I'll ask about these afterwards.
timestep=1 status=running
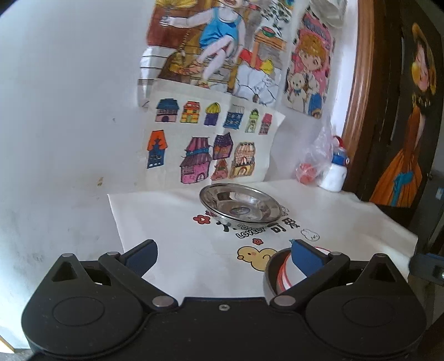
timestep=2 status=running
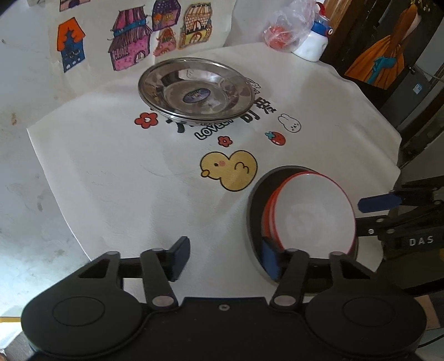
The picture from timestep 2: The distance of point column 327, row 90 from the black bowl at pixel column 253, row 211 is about 17.1 in.
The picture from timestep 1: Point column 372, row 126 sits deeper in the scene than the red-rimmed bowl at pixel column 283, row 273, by 19.6 in.
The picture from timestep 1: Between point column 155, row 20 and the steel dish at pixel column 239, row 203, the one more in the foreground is point column 155, row 20.
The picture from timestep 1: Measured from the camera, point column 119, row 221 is 12.3 in away.
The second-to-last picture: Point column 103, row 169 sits 13.8 in from the camera.
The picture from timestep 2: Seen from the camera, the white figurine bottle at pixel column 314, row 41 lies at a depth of 16.8 in.
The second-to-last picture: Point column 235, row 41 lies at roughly 14.9 in from the camera.
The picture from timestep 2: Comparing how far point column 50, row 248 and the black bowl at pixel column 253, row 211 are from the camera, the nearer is the black bowl at pixel column 253, row 211.
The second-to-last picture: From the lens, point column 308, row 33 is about 18.8 in away.
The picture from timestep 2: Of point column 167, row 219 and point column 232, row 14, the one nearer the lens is point column 167, row 219.
